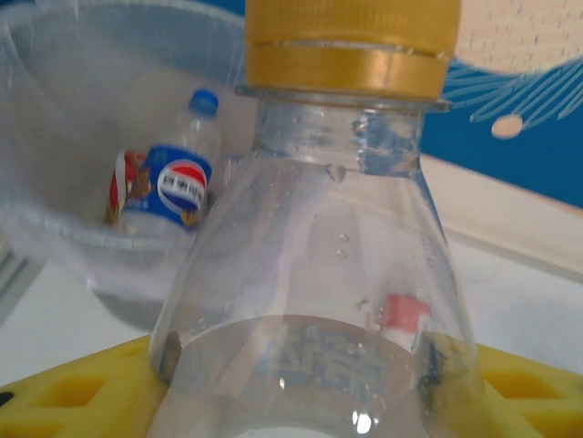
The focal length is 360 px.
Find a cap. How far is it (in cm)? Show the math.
Pixel: (203, 104)
Opposite edges: (192, 98), (217, 106)
Size in pixels = √((217 - 192)² + (106 - 98)²) = 26 px
True size ≈ 2.9 cm
Distance = focal length · true size / size in pixels = 360 · 2.9 / 26 = 40.2 cm
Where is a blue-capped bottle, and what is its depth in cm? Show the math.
Pixel: (167, 196)
Opposite edges: (150, 151), (210, 181)
Size in pixels = √((210 - 150)² + (181 - 151)²) = 67 px
True size ≈ 6.3 cm
Distance = focal length · true size / size in pixels = 360 · 6.3 / 67 = 33.9 cm
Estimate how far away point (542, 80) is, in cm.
40.8
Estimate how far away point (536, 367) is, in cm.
7.0
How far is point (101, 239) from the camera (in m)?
0.19
